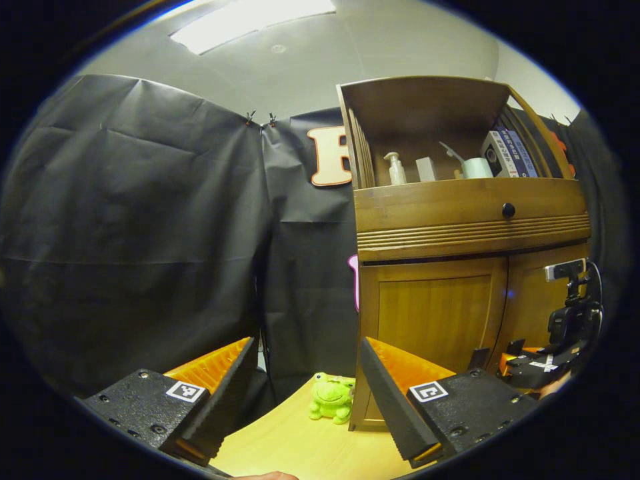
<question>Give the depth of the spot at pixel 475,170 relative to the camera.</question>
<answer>Estimated at 0.43 m.</answer>
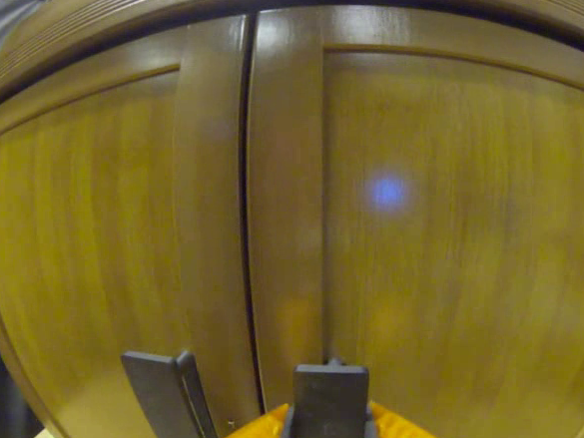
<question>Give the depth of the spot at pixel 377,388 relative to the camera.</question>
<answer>Estimated at 0.14 m.</answer>
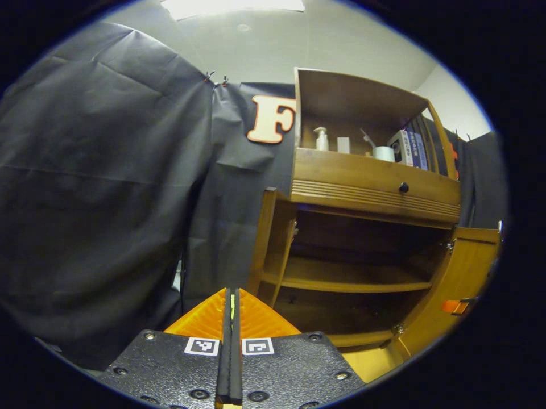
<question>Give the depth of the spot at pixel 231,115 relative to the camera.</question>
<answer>Estimated at 0.85 m.</answer>
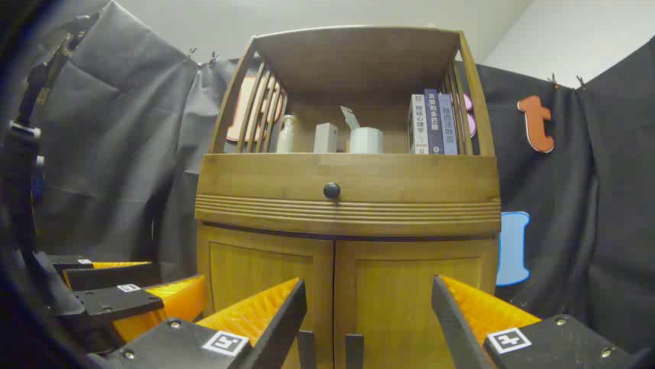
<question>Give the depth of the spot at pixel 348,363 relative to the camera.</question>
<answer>Estimated at 0.30 m.</answer>
